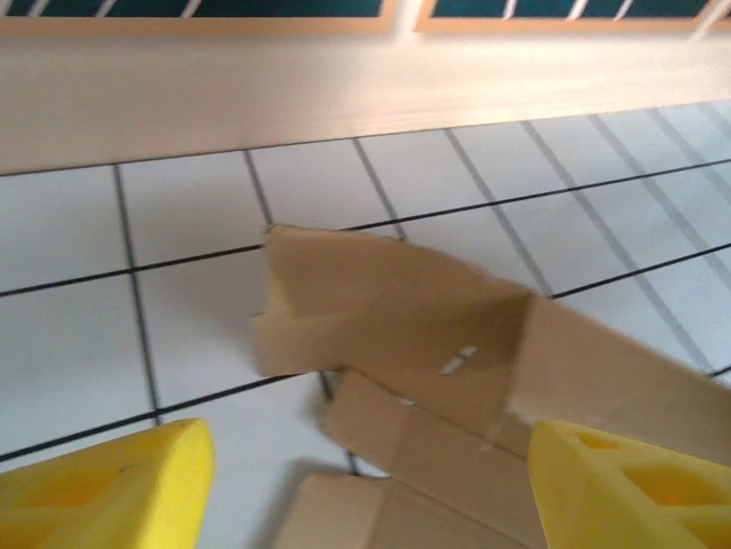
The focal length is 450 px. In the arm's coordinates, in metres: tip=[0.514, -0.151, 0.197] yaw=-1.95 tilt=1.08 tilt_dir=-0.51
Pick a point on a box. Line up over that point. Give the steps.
Box: pixel (388, 320)
Where the gripper would land: (290, 529)
Offset right in the image ~ 0.033 m
Offset up in the image ~ 0.083 m
Image right, in the arm's axes = (cos(yaw), sin(yaw)) = (cos(-1.95), sin(-1.95)) = (-0.370, -0.929)
Image up, in the arm's axes = (-sin(yaw), cos(yaw)) = (0.929, -0.370)
Move = offset right * image right + offset up * image up = 0.033 * (-0.370, -0.929) + 0.083 * (0.929, -0.370) = (0.065, -0.061) m
New position = tip + move = (0.514, -0.151) + (0.065, -0.061) = (0.579, -0.212) m
Length of the move = sqrt(0.065**2 + (-0.061)**2) = 0.089 m
Lined up already (within 0.02 m)? 0.089 >= 0.02, so no
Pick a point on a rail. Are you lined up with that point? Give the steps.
Rail: pixel (343, 92)
Where the gripper would land: (290, 529)
Offset right in the image ~ 0.009 m
Offset up in the image ~ 0.306 m
Image right, in the arm's axes = (cos(yaw), sin(yaw)) = (cos(-1.95), sin(-1.95)) = (-0.370, -0.929)
Image up, in the arm's axes = (-sin(yaw), cos(yaw)) = (0.929, -0.370)
Move = offset right * image right + offset up * image up = 0.009 * (-0.370, -0.929) + 0.306 * (0.929, -0.370) = (0.281, -0.122) m
New position = tip + move = (0.514, -0.151) + (0.281, -0.122) = (0.795, -0.273) m
Length of the move = sqrt(0.281**2 + (-0.122)**2) = 0.306 m
Lined up (within 0.02 m)? 0.306 >= 0.02, so no
